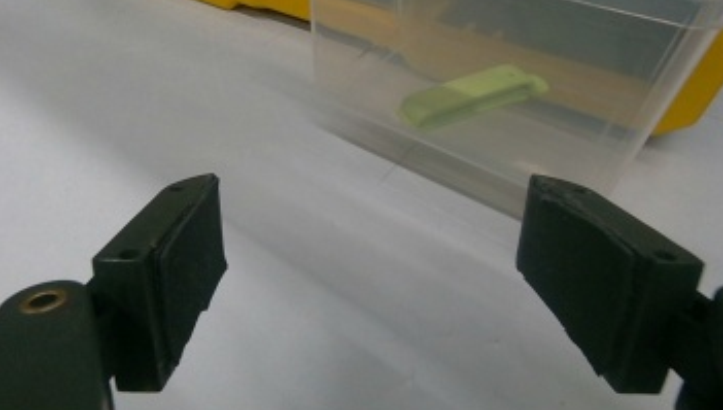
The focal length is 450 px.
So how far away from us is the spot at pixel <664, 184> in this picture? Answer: about 7.6 inches
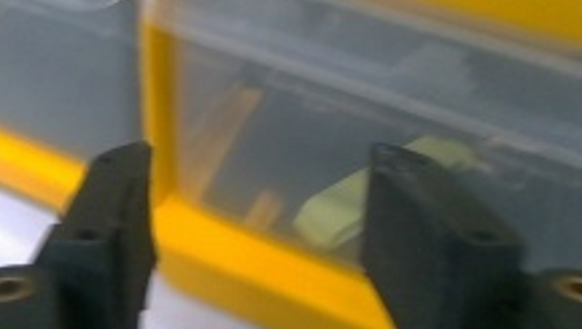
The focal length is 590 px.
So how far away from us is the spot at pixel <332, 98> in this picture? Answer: about 4.9 inches
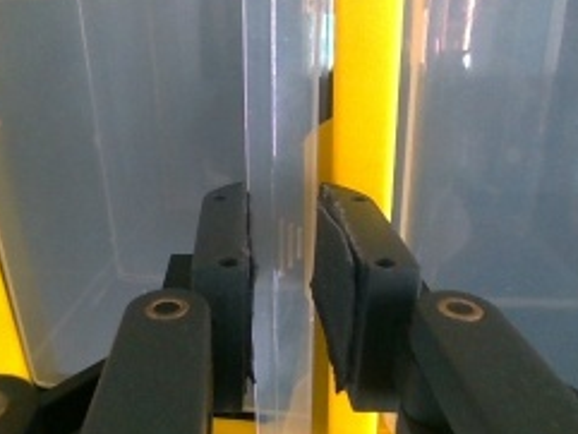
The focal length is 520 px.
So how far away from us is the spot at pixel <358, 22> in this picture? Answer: about 3.6 inches
